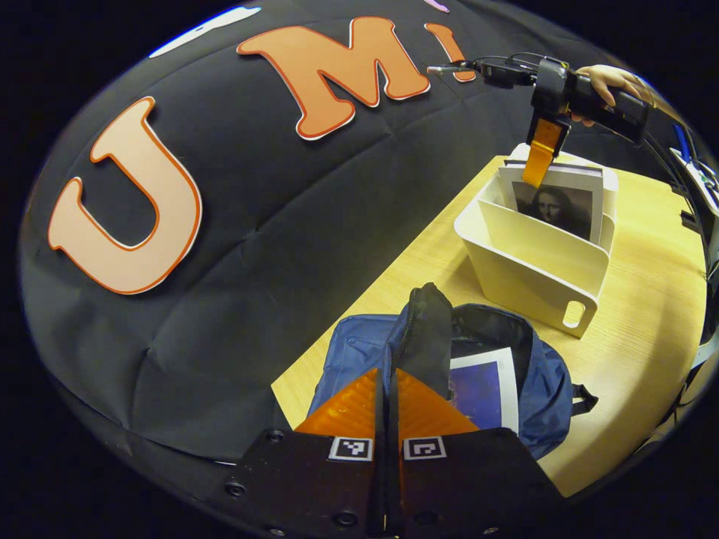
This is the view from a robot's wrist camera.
**Range to the surface at (556, 184)?
(a) 39.9 centimetres (b) 22.6 centimetres (c) 12.7 centimetres**
b

**the depth at the surface at (335, 206)?
(a) 43.2 centimetres (b) 20.8 centimetres (c) 10.0 centimetres (d) 4.8 centimetres**
a

**how about the surface at (435, 199), is it farther than 90 centimetres from the camera
(a) No (b) Yes**
a

**Tell me how far into the scene the surface at (243, 280) sits, measured from the camera.
(a) 69.0 centimetres (b) 39.1 centimetres**
b

**Please tell me the depth of the surface at (396, 403) as seen from the camera.
(a) 4.6 centimetres (b) 9.4 centimetres**
b

**Let me know whether the surface at (372, 324) is farther from the camera than 26 centimetres.
(a) Yes (b) No**
a

